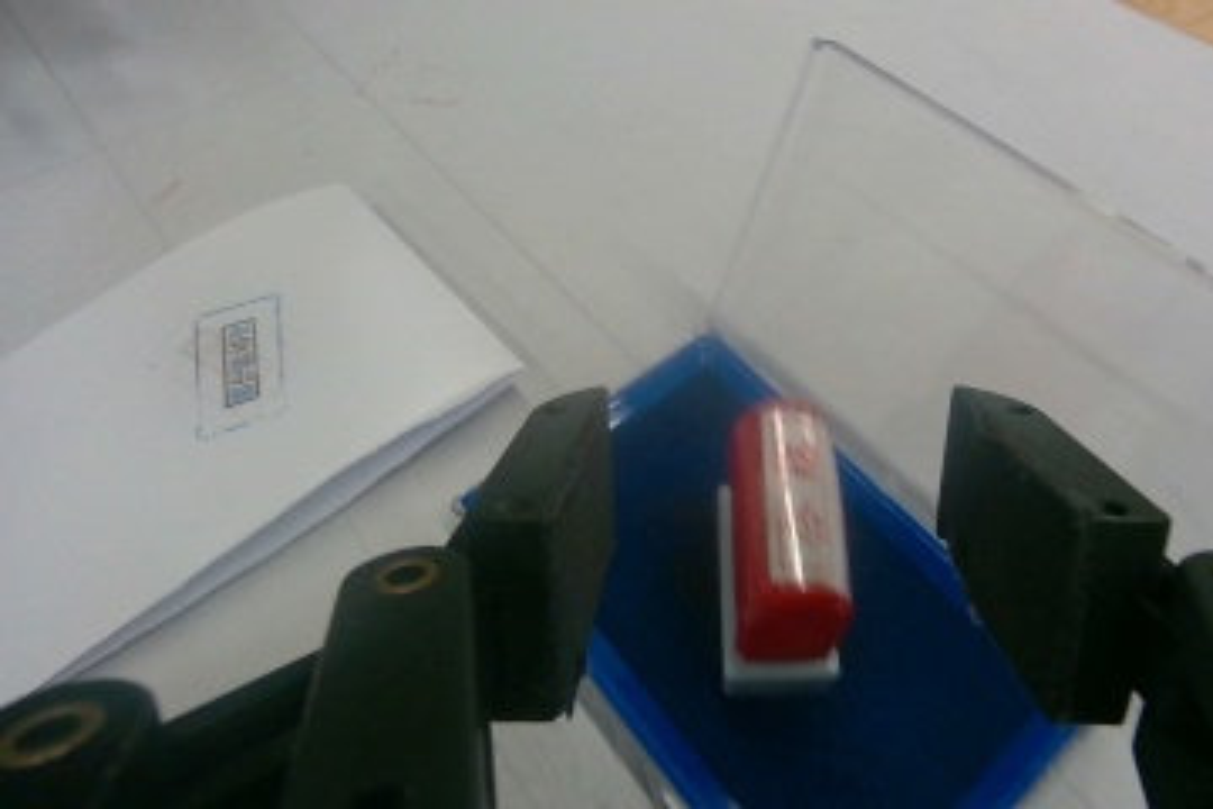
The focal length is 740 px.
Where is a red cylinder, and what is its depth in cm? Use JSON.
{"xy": [790, 547], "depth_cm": 12.0}
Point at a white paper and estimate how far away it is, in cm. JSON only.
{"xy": [224, 396], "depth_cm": 19.8}
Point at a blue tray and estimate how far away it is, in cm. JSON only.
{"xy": [924, 733], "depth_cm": 15.6}
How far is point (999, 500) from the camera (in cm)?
8.7
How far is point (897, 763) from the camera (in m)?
0.153
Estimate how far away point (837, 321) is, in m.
0.235
